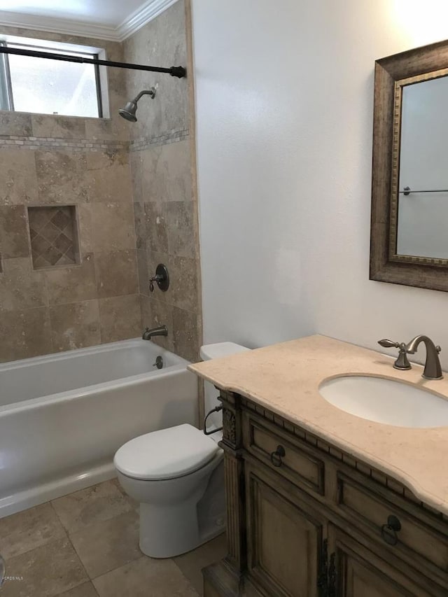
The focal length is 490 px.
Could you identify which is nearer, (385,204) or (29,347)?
(385,204)

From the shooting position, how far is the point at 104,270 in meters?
3.38

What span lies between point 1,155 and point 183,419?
1909 mm

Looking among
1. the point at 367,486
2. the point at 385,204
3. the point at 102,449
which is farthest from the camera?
the point at 102,449

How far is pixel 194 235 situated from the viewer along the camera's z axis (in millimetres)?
2709

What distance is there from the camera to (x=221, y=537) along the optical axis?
2.13m

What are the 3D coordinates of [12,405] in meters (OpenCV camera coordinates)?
(-1.05, 0.53, 2.40)

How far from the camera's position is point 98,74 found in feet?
10.7

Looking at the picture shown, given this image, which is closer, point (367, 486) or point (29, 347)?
point (367, 486)

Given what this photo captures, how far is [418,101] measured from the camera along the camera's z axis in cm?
146

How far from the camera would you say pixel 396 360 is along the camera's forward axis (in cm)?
153

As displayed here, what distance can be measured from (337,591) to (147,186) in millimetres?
2536

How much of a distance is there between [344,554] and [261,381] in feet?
1.63

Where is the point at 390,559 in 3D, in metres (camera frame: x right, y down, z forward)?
(0.37, 0.58, 1.09)

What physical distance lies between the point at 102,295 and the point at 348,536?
8.40 ft

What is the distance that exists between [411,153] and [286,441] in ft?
3.12

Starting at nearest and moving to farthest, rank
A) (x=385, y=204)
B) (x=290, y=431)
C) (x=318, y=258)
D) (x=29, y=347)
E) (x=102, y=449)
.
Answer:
(x=290, y=431), (x=385, y=204), (x=318, y=258), (x=102, y=449), (x=29, y=347)

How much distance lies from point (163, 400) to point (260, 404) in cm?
153

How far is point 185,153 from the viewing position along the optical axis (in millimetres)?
2672

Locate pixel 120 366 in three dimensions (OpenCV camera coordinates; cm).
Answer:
(-73, 48, 341)

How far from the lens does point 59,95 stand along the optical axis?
3.21 meters

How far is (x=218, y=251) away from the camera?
2.53 m

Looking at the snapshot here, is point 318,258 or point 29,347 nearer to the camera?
point 318,258
